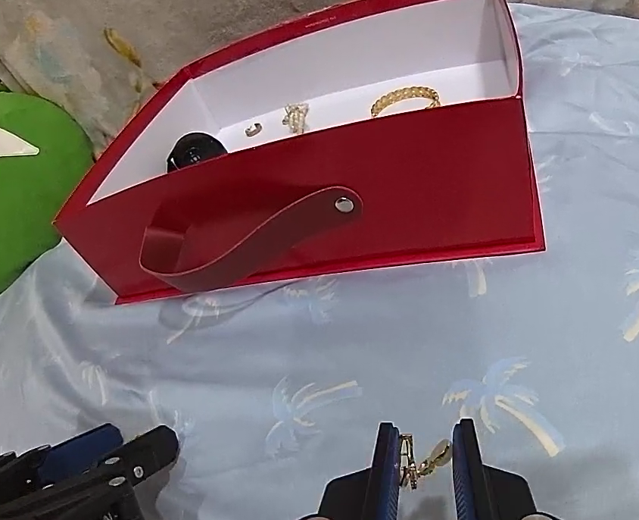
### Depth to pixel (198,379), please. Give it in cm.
25.3 cm.

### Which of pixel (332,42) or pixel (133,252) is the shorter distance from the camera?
Pixel (133,252).

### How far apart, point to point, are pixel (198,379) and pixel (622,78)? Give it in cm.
37.5 cm.

